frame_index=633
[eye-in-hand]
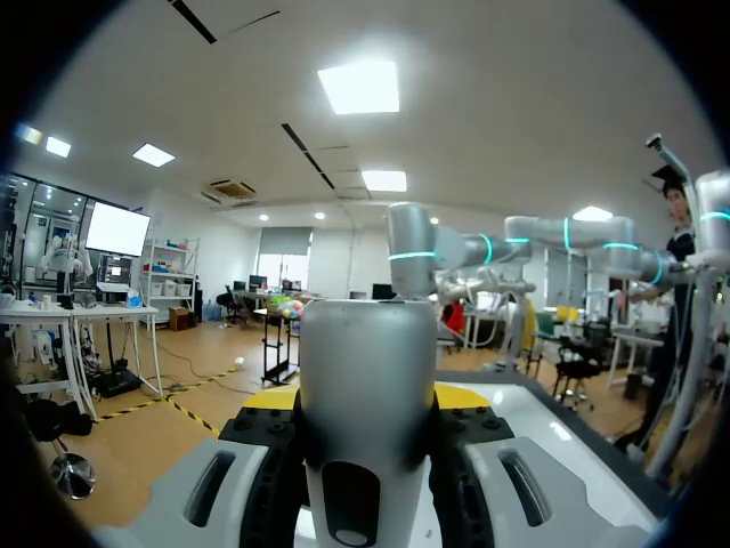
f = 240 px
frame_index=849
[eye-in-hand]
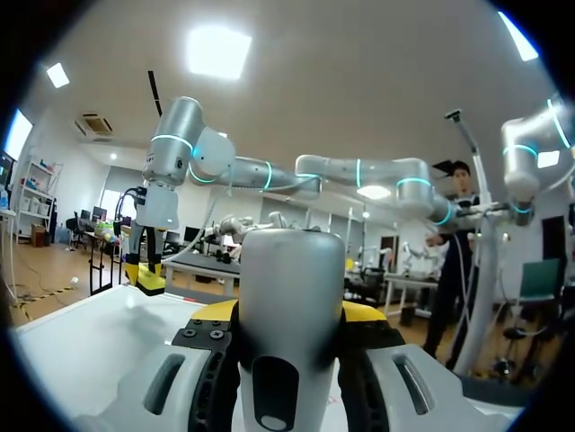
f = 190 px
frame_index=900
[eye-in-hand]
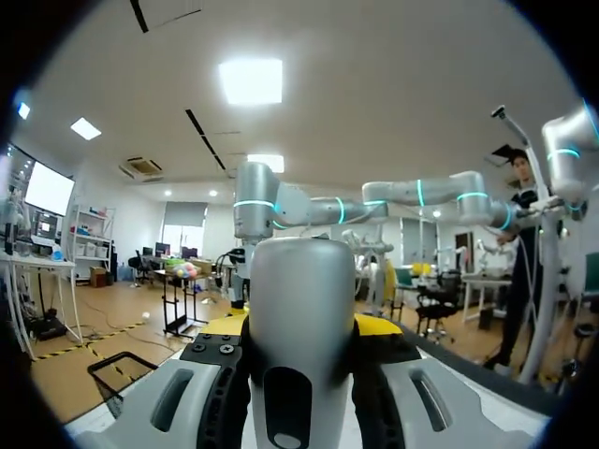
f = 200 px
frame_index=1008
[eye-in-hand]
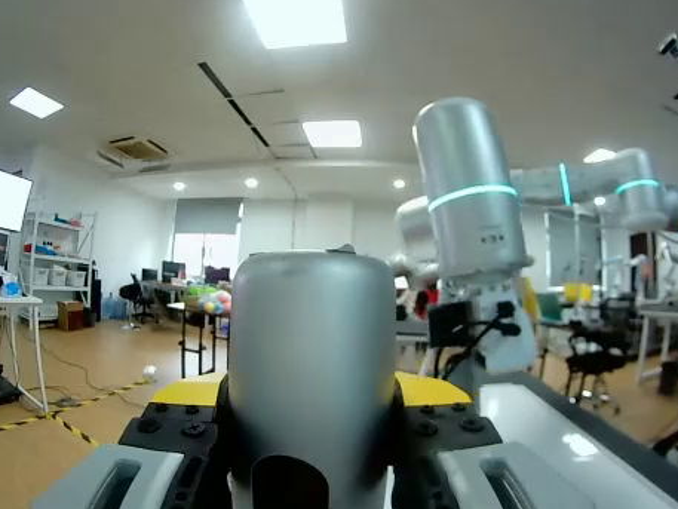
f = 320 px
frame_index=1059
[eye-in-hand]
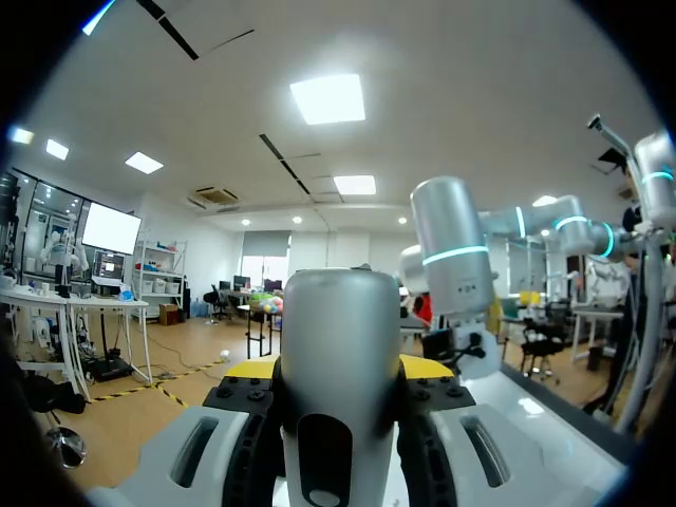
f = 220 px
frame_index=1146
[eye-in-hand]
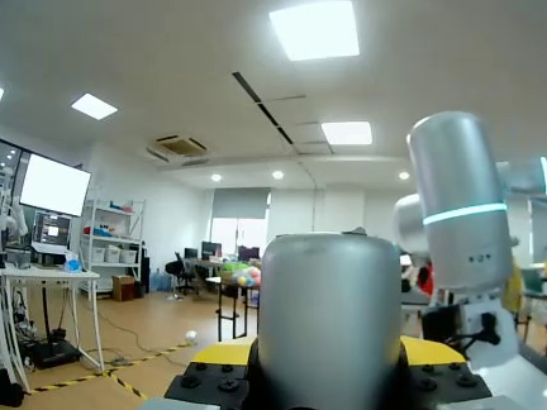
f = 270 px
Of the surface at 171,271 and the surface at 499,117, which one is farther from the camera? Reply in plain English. The surface at 171,271 is the more distant one.
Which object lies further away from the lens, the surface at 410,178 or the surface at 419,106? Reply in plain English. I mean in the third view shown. The surface at 410,178 is the farther one.
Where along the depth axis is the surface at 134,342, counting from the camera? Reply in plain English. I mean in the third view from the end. Around 3.26m.
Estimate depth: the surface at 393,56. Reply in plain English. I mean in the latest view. The surface at 393,56 sits about 1.86m away.
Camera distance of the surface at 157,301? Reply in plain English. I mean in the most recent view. The surface at 157,301 sits about 4.09m away.
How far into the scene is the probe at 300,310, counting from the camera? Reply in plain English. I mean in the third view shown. About 0.07m from the camera.
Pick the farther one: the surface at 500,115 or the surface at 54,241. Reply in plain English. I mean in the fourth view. That's the surface at 54,241.
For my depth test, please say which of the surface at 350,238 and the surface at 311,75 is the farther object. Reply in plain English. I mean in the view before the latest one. The more distant is the surface at 350,238.
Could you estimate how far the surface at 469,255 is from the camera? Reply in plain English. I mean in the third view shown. That's 4.02m.
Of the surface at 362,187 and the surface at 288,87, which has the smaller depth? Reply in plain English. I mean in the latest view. Should be the surface at 288,87.
